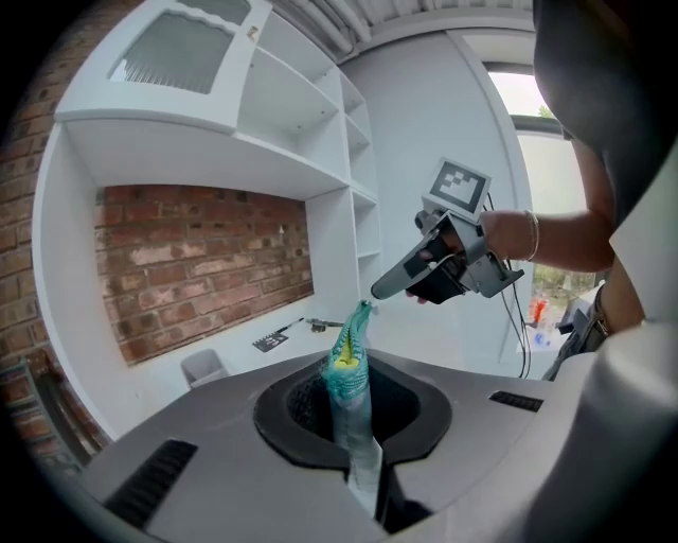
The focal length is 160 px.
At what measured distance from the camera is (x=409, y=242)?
763 millimetres

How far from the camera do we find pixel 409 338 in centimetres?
46.2

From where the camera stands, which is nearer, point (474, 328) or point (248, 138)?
point (248, 138)

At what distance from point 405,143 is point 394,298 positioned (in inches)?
32.52

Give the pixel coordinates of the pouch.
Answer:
(350, 371)

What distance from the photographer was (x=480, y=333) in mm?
700

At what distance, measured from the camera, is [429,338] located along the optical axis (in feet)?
1.469

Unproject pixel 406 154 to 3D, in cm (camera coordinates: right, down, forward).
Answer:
(31.9, -60.3, 68.9)

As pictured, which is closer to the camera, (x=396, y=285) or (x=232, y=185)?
(x=396, y=285)

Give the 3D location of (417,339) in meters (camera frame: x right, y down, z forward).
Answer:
(0.228, 0.212, 0.451)

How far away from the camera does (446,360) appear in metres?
0.343

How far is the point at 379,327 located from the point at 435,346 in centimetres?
20.2

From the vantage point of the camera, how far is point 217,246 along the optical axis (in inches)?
17.52

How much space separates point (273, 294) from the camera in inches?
25.26

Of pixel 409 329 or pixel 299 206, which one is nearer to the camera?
pixel 409 329

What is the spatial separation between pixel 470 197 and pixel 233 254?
24.78 inches

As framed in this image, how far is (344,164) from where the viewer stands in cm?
51.4

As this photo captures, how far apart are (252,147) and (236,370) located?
0.522m
